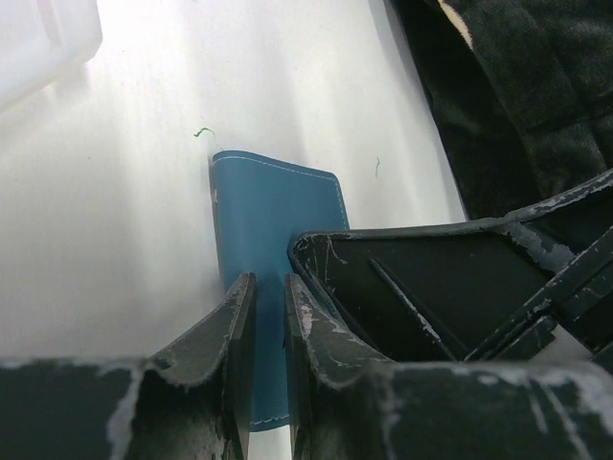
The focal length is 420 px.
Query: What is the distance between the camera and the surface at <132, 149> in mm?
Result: 145
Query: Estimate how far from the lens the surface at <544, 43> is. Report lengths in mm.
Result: 287
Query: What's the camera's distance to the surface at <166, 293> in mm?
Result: 140
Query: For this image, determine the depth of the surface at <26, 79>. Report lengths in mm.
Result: 96
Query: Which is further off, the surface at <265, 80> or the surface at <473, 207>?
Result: surface at <473, 207>
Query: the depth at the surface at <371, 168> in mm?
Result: 268
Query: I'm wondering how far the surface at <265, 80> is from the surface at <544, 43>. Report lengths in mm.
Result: 201
